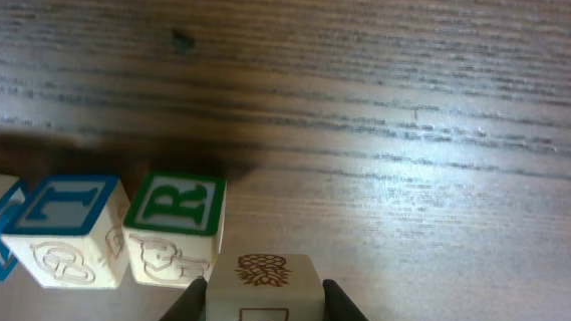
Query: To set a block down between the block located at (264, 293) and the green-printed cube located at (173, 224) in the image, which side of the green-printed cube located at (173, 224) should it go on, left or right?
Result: Right
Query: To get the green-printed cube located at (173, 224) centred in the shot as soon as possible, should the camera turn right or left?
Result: Left
